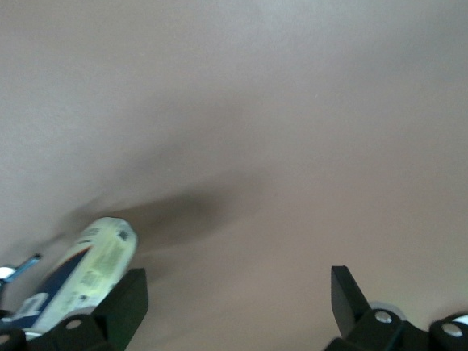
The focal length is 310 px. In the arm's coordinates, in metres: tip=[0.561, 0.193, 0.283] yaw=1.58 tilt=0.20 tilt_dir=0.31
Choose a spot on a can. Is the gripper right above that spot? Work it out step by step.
Can: pixel (83, 277)
Spot straight below the gripper: (237, 139)
Error right in the image ~ -0.169 m
Error up in the image ~ -0.113 m
Image right, in the arm's axes = (cos(yaw), sin(yaw)) = (cos(1.58), sin(1.58)) = (-0.009, 1.000)
Image up, in the arm's axes = (-sin(yaw), cos(yaw)) = (-1.000, -0.009)
Move = error right * image right + error up * image up = -0.169 * (-0.009, 1.000) + (-0.113) * (-1.000, -0.009) = (0.115, -0.168) m
Goal = tip + move = (0.561, 0.193) + (0.115, -0.168) = (0.676, 0.025) m
Length of the move = sqrt(0.115**2 + (-0.168)**2) = 0.204 m
Lined up (within 0.02 m)? 0.204 >= 0.02, so no
